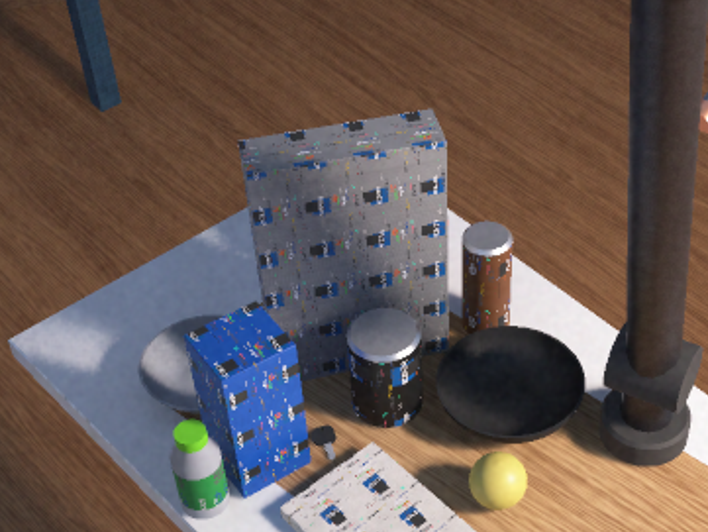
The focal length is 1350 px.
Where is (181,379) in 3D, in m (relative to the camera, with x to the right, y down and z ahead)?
(-0.182, 0.121, 1.458)

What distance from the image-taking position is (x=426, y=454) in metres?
1.369

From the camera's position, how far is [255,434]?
1294 mm

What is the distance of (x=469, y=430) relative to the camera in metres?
1.344

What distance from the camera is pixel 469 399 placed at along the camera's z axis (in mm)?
1413

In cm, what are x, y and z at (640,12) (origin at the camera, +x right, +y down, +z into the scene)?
(19.3, -17.1, 90.4)

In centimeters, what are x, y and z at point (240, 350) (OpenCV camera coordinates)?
(-10.3, 7.7, 125.0)

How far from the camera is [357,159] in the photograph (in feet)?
4.143

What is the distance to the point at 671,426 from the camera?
133.0cm

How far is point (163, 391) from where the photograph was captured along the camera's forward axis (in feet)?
4.718

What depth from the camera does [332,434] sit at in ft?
4.567

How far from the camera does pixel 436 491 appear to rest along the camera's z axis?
1334 millimetres
